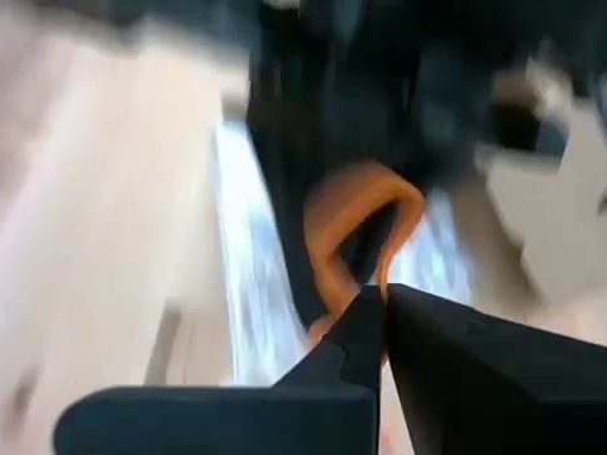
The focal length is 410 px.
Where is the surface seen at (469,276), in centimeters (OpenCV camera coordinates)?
(12.6, 3.7, 29.8)

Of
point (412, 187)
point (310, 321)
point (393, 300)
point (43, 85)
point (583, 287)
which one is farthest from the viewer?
point (583, 287)

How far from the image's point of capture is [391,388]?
24.8 cm

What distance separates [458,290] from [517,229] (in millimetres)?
60

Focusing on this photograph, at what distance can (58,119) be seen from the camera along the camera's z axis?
0.264 metres

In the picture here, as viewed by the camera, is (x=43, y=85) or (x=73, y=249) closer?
(x=73, y=249)

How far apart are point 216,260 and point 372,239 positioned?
0.148 m

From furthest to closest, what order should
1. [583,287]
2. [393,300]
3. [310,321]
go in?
[583,287]
[310,321]
[393,300]

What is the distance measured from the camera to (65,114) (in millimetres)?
267

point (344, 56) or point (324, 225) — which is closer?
point (344, 56)

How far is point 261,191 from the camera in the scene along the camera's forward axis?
11.01 inches

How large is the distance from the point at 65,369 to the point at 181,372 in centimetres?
5.4

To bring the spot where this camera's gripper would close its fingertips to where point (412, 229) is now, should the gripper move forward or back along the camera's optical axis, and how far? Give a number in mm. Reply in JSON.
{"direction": "forward", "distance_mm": 22}

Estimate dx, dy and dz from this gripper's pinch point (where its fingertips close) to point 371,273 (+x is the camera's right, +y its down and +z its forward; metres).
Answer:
(0.001, -0.004, 0.023)

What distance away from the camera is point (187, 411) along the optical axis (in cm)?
3.6

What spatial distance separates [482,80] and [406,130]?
26 millimetres

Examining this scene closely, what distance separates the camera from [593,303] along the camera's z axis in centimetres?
32.2

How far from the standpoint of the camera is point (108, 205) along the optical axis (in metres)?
0.250

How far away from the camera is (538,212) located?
286 mm

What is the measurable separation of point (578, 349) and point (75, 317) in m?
0.229

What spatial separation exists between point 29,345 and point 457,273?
0.858 feet

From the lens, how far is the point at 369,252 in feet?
0.420

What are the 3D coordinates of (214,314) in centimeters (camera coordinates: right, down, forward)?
(-5.0, 5.0, 24.0)

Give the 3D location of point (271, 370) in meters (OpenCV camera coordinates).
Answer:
(-0.018, 0.081, 0.234)

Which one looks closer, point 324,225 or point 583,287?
point 324,225

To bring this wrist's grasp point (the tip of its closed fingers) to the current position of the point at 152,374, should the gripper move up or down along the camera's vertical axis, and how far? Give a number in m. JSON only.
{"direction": "down", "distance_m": 0.057}

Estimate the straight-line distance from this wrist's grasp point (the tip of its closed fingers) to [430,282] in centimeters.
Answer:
19.2
